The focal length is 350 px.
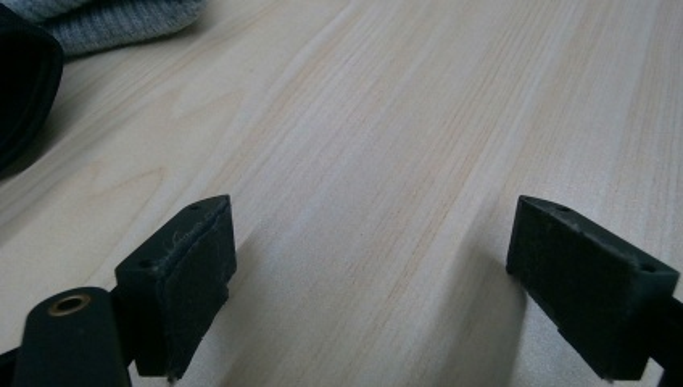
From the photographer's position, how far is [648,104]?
0.136 meters

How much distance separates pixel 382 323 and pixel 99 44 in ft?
0.501

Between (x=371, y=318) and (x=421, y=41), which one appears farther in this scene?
(x=421, y=41)

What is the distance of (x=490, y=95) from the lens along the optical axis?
13.7 cm

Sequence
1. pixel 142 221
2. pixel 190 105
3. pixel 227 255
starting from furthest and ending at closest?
pixel 190 105 → pixel 142 221 → pixel 227 255

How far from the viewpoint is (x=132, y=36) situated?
141 millimetres

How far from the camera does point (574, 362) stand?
0.307ft

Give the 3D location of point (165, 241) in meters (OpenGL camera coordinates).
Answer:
(-0.034, -0.009, -0.068)

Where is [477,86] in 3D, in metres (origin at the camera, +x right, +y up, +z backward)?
(0.055, 0.043, -0.140)

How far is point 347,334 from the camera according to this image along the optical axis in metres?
0.096

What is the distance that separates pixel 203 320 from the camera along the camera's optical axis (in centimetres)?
7.4

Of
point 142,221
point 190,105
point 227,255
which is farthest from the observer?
point 190,105

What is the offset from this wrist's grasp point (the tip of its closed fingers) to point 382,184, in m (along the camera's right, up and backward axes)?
(0.004, 0.009, -0.006)

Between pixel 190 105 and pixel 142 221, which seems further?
pixel 190 105

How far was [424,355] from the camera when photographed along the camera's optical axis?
3.70 inches

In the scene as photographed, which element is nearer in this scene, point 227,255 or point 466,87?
point 227,255

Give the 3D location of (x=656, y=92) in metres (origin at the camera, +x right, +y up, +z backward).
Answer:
(0.127, 0.040, -0.139)

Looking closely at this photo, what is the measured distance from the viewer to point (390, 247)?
0.108m

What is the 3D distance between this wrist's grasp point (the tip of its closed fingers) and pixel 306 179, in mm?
25

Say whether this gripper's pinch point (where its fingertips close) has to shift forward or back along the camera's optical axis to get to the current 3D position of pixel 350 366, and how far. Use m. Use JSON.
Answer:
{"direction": "back", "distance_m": 0.020}

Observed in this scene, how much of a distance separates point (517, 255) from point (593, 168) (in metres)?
0.062

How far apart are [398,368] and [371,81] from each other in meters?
0.103

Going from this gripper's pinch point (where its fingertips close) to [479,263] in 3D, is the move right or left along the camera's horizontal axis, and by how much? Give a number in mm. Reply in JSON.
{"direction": "right", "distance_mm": 32}

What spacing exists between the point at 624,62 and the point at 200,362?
0.641 ft

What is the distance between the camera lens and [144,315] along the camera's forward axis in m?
0.061

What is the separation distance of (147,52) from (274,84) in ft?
0.192

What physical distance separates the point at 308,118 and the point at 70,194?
84mm
